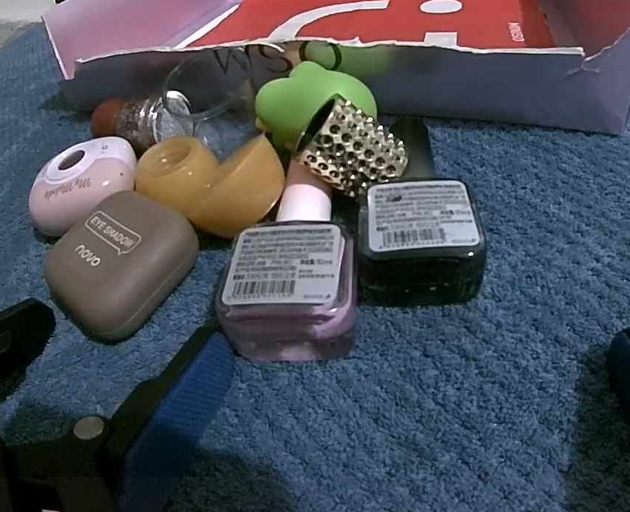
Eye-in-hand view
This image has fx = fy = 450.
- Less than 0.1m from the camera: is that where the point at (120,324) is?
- no
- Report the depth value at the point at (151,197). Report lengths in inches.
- 6.4in
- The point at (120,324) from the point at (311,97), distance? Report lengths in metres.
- 0.099m
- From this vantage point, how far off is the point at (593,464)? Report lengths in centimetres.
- 8.2cm
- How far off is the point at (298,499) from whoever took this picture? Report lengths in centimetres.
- 9.3cm
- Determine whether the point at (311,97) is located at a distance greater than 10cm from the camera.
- yes
